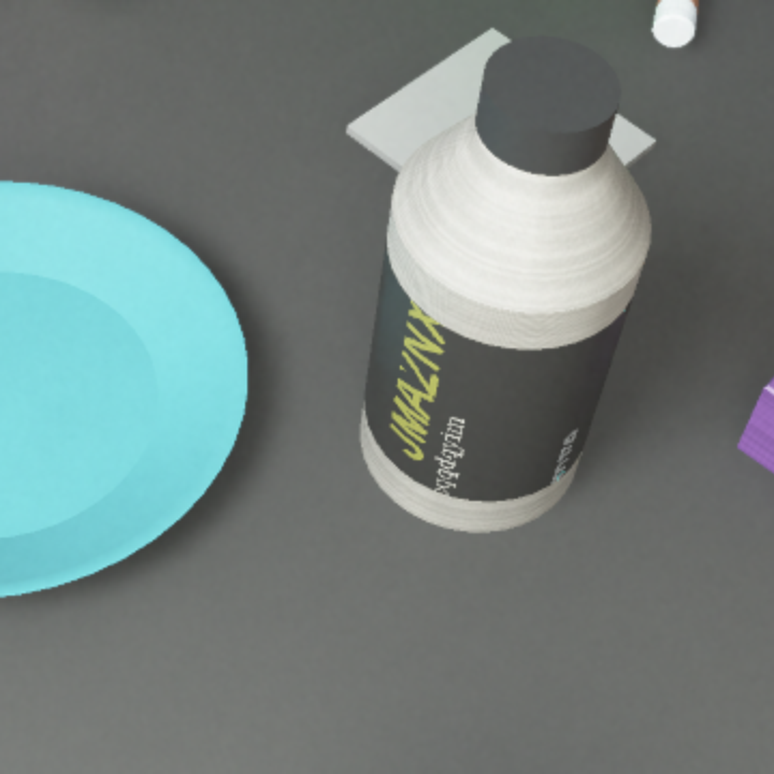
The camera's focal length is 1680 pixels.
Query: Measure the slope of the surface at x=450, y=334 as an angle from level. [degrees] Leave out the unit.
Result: 89
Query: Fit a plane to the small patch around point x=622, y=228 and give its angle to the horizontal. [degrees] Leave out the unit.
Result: 56
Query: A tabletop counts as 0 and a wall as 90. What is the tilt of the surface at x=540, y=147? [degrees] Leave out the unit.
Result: 90
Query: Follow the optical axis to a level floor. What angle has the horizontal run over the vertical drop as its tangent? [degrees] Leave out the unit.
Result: 37
